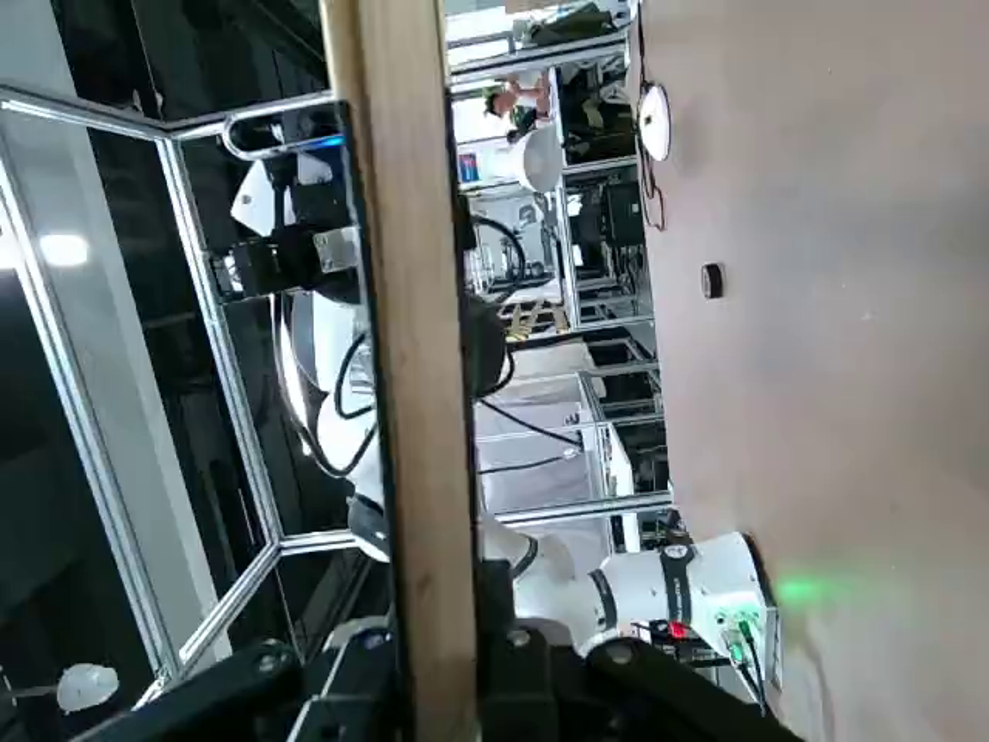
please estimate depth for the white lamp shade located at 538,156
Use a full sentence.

Along the camera's viewing axis, the white lamp shade located at 538,156 is 109.5 cm out.

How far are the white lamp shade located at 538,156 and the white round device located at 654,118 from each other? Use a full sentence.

As the crow flies, the white lamp shade located at 538,156 to the white round device located at 654,118 is 24.4 cm.

